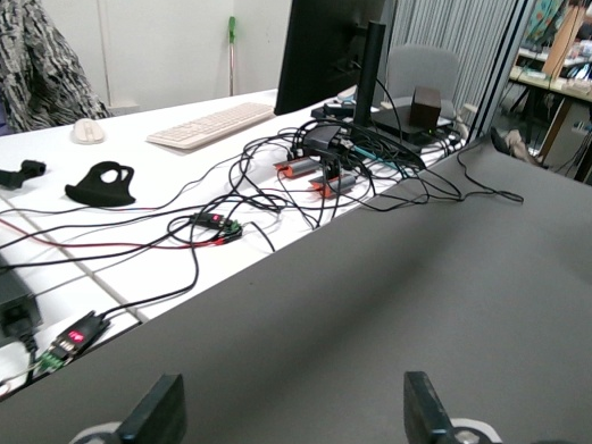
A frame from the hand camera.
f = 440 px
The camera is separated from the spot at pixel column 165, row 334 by 57.3 cm.
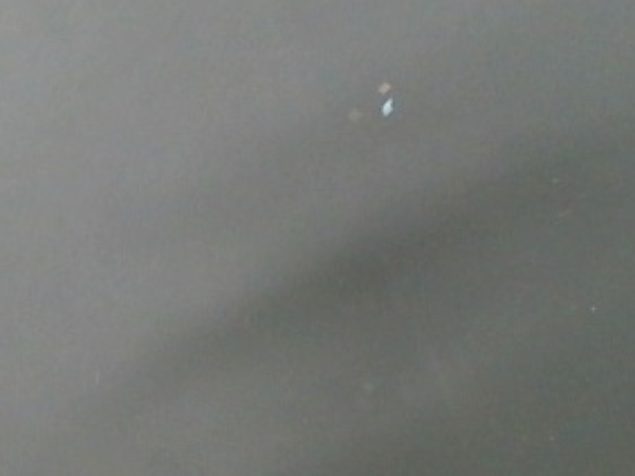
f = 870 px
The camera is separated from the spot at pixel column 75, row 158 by 47.1 cm.
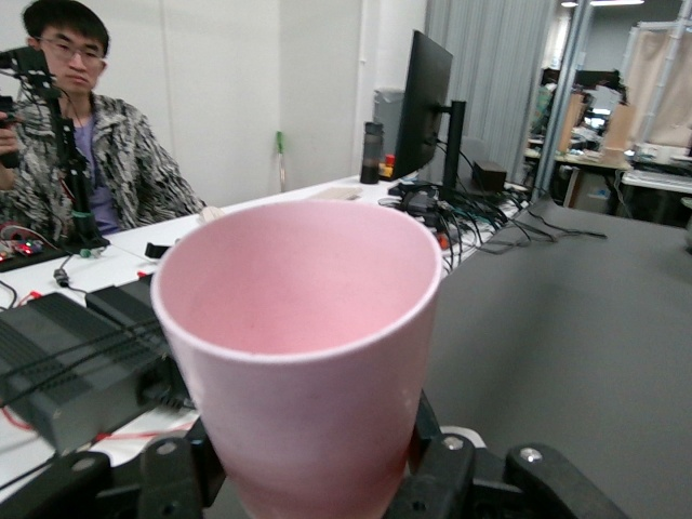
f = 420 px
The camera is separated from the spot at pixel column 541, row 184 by 146.4 cm.
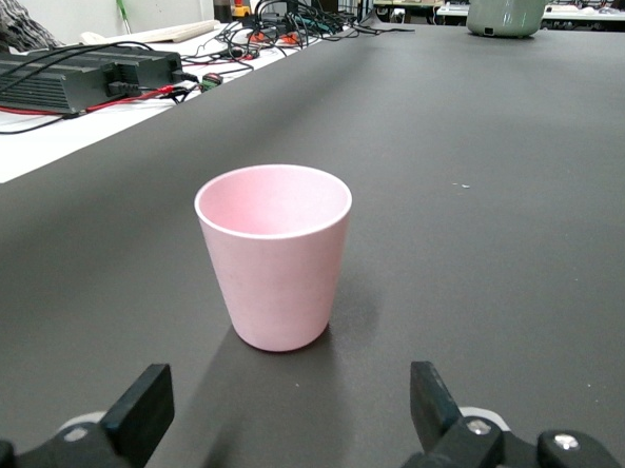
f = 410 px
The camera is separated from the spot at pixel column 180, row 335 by 23.3 cm.
